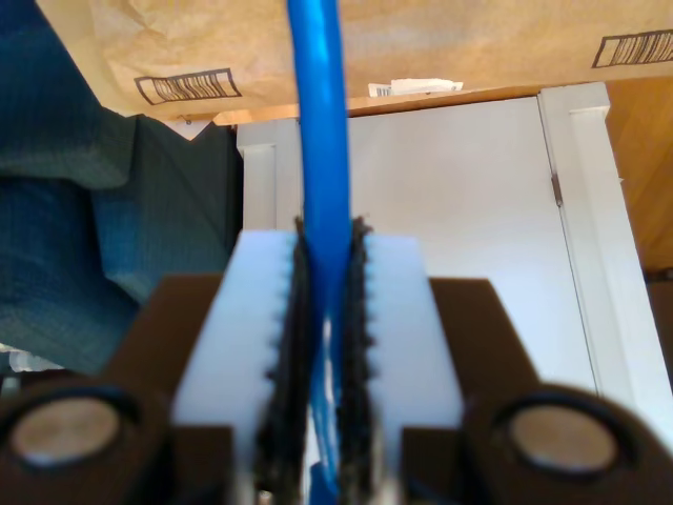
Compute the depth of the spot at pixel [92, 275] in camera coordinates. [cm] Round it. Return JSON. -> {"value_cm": 117}
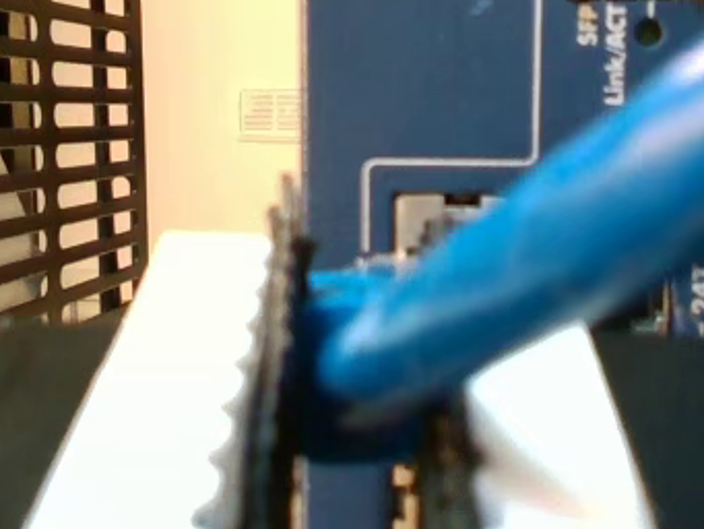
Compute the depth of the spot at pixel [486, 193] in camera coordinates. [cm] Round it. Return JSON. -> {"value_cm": 11}
